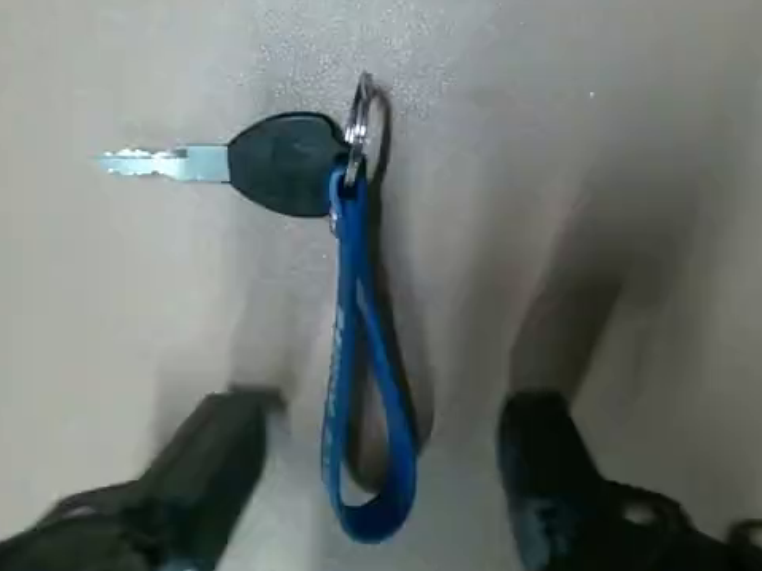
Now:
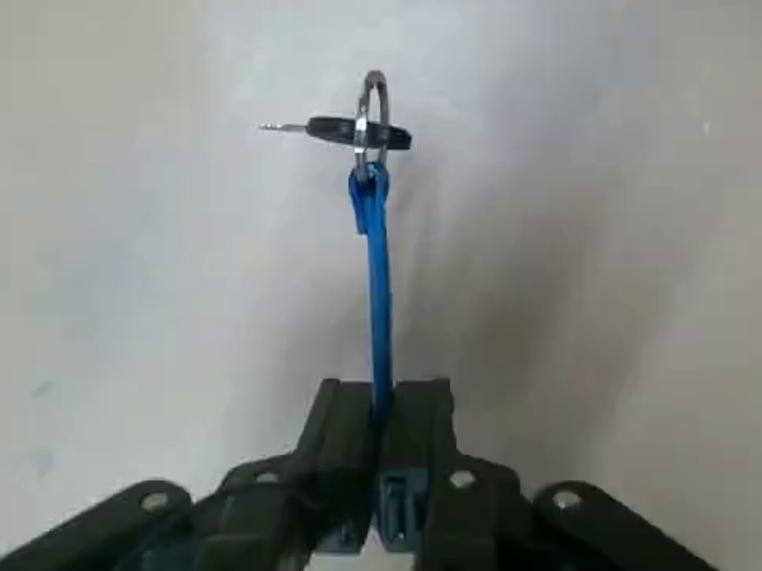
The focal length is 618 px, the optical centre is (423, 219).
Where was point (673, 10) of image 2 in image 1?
out of view
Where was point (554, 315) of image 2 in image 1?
[429, 446]
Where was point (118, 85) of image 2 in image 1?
out of view
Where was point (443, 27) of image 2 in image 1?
[127, 45]
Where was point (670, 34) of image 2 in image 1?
out of view
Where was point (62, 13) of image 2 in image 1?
out of view
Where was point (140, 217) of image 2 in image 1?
out of view
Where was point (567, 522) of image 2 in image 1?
on the gripper
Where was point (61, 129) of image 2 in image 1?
out of view
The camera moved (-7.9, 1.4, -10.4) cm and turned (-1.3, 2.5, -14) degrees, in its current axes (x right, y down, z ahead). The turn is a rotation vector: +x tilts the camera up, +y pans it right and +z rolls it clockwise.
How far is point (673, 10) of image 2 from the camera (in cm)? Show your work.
Match in image 1: out of view, so can't triangulate
Depth ~ 26.0 cm
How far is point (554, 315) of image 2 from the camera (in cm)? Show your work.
Match in image 1: (429, 446)
Lens distortion: small
Without the rotation = (429, 446) rotated by (1.3, -2.5, 14) degrees = (349, 422)
Disparity in x = 349 - 554 = -205 px
Pixels from centre = 349 - 423 = -74 px
Depth = (focal length * move right - pixels from centre * move ahead) / disparity = (618 * (-7.9) - (-74) * (-10.4)) / (-205) = (-4882.2 - 769.6) / (-205) = -5651.8 / (-205) = 27.6 cm
